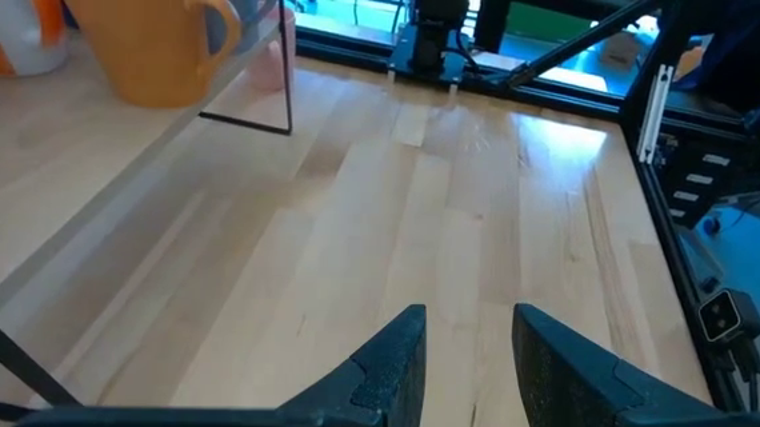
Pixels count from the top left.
Is the blue mug located at (x=218, y=32) in the direction the gripper goes when it moves left in the camera image?
Answer:
yes
If the robot shifts sideways to the camera's right, does it go toward or away from the handle located at (x=215, y=59)?
Answer:
away from
Suppose you stand behind the camera facing the same way. Which shoulder, left or right, is the handle located at (x=215, y=59) farther from?
Answer:
right
